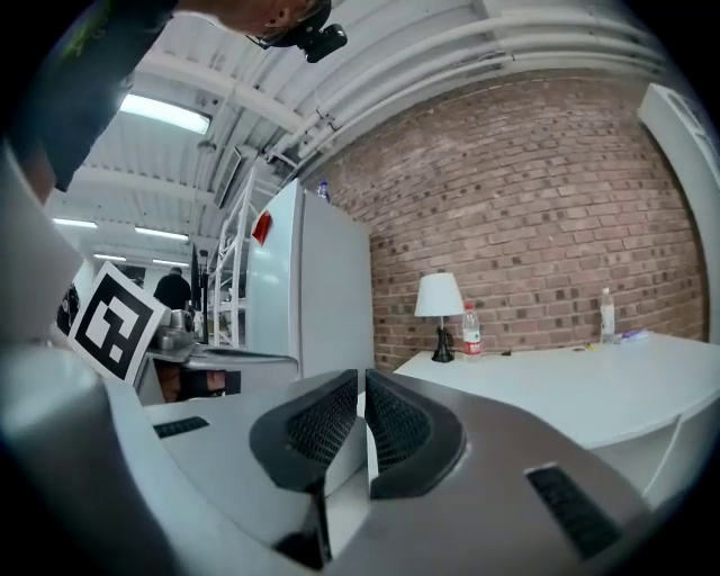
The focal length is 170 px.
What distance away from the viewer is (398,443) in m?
0.061

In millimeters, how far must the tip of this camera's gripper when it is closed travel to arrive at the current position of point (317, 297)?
584

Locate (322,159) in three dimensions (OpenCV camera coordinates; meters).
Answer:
(-0.413, -1.371, 1.545)

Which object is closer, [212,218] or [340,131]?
[340,131]

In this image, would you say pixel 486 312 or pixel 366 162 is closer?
pixel 486 312

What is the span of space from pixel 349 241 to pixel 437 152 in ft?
2.618

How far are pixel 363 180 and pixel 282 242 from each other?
3.008 ft

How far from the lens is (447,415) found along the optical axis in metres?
0.050

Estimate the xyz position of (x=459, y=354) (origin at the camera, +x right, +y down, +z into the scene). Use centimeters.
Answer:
(44.8, 30.8, 68.3)

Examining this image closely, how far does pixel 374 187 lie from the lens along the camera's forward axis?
111.6 centimetres

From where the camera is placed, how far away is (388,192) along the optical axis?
1.039 meters

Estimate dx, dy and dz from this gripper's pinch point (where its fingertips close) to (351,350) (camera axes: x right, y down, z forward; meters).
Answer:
(-0.039, 0.253, 0.690)

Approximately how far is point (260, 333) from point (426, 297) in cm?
73.1

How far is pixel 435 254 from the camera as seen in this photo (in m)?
0.839

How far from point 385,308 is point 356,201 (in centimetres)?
82.4

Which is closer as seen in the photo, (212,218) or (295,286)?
(295,286)

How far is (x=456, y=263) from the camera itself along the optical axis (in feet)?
2.540

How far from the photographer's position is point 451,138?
2.551 ft

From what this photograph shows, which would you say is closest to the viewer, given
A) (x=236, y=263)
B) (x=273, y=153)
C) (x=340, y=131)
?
(x=236, y=263)

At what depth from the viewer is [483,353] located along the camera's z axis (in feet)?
2.122

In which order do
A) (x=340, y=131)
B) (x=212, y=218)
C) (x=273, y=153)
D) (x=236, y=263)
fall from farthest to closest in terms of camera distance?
(x=212, y=218) > (x=273, y=153) > (x=340, y=131) > (x=236, y=263)

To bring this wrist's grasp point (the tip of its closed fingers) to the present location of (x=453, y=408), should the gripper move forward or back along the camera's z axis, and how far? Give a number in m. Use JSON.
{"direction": "back", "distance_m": 0.053}

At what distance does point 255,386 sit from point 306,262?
552mm

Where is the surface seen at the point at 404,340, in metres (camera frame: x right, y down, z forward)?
(0.241, 0.295, 0.909)

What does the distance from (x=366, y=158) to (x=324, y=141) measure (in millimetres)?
460

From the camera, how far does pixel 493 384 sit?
1.217 feet

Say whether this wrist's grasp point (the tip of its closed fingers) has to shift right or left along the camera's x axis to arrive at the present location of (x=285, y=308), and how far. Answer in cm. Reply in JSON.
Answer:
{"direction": "left", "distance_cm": 25.9}
